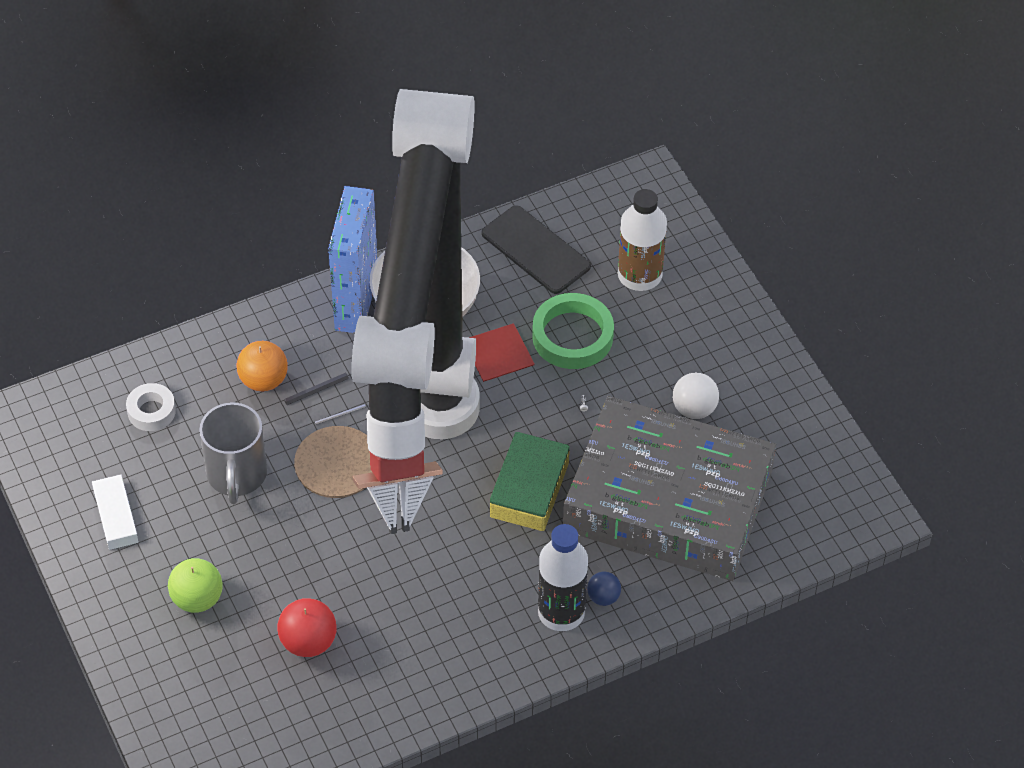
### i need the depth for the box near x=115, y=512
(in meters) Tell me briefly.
In this image, the depth of the box near x=115, y=512 is roughly 3.10 m.

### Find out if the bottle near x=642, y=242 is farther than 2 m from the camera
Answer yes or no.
Yes.

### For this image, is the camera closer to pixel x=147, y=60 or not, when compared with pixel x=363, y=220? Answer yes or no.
No.

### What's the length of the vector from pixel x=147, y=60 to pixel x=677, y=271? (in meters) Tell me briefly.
The vector from pixel x=147, y=60 to pixel x=677, y=271 has a length of 1.59 m.

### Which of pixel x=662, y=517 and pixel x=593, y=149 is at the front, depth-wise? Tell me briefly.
Comparing how far pixel x=662, y=517 and pixel x=593, y=149 are from the camera, the nearer is pixel x=662, y=517.

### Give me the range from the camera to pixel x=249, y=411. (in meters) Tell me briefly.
Measured from the camera, pixel x=249, y=411 is 3.11 m away.

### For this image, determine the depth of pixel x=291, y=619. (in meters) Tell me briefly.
The camera is separated from pixel x=291, y=619 by 2.97 m.

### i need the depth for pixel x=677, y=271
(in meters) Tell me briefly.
Pixel x=677, y=271 has a depth from the camera of 3.35 m.

